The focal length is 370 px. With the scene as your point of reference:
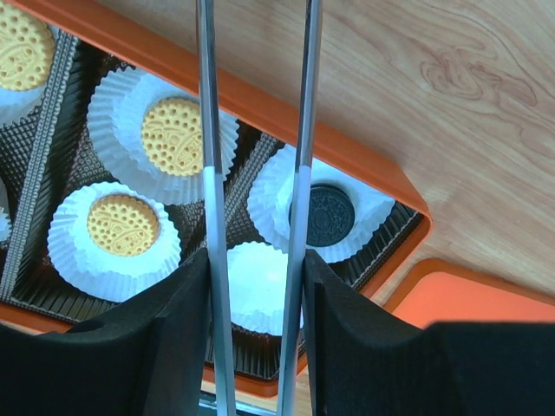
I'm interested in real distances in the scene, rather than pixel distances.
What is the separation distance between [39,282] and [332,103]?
0.241 metres

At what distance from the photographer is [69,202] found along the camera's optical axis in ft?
0.796

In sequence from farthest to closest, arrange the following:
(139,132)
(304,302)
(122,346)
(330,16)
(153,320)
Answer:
(139,132) > (330,16) > (304,302) > (153,320) > (122,346)

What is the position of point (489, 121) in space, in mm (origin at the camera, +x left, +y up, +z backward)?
(-139, 56, -243)

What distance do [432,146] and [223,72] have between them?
0.476 ft

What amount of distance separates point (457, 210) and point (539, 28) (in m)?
0.125

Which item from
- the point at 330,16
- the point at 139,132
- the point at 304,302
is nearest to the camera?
the point at 304,302

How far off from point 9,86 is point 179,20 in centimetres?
10.2

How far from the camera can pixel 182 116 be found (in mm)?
217

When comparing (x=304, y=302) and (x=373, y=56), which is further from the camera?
(x=373, y=56)

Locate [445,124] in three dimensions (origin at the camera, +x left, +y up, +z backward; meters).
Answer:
(-0.109, 0.055, -0.243)

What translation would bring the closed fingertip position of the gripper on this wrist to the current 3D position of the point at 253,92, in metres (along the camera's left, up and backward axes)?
(0.006, 0.085, -0.066)

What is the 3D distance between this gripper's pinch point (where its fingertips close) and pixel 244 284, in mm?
163

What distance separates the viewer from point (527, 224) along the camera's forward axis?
0.288m

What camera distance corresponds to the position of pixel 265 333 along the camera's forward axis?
0.326 m

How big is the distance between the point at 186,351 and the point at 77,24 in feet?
0.478

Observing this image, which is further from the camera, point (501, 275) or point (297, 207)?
point (501, 275)

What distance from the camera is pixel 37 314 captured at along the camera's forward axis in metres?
0.256

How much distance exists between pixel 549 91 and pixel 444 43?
0.079 metres

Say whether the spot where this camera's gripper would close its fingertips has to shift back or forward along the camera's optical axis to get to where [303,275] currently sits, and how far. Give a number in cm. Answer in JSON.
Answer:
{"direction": "back", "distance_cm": 2.5}

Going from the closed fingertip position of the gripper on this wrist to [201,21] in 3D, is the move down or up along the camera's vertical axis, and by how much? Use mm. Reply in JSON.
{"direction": "up", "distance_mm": 81}

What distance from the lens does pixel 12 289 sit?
0.244 metres

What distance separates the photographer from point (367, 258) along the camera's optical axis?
0.829ft

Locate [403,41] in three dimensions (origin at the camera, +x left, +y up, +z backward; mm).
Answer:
(-73, 97, -216)

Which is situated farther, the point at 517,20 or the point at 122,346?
the point at 517,20

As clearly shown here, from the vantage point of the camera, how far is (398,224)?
23.4 cm

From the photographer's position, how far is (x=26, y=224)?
21.8 centimetres
